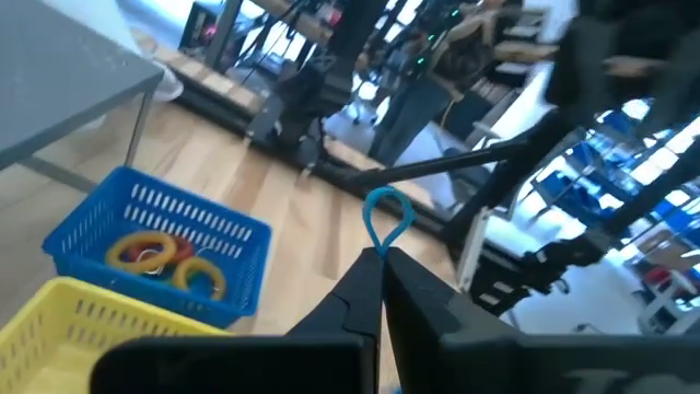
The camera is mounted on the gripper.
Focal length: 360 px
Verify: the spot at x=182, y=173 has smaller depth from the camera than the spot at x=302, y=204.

Yes

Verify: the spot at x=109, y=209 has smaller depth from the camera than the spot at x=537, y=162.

Yes

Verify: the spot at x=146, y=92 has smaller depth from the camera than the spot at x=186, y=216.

Yes

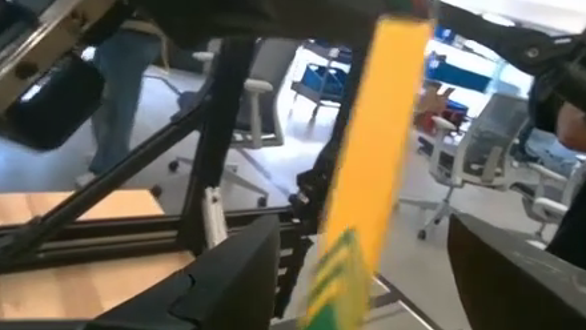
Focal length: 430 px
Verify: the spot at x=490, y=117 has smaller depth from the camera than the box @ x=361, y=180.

No

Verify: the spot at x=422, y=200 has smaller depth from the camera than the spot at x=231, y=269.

No

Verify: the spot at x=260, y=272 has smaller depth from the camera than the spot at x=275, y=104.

Yes

